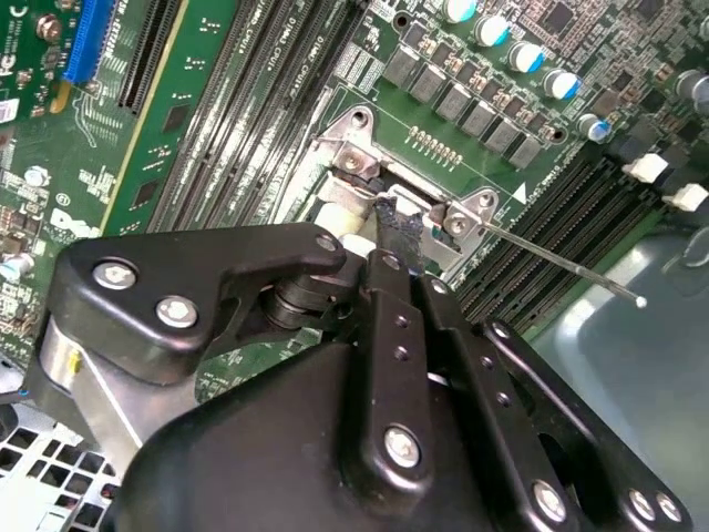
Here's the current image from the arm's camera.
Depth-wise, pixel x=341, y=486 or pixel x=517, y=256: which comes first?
Pixel x=341, y=486
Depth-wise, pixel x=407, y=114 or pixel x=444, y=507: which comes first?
Pixel x=444, y=507
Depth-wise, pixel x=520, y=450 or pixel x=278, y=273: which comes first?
Pixel x=520, y=450
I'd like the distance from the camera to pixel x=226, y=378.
21.8 centimetres
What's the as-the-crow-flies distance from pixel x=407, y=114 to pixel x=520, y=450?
11.3 centimetres
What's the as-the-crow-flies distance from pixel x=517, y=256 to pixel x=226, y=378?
14.8 centimetres
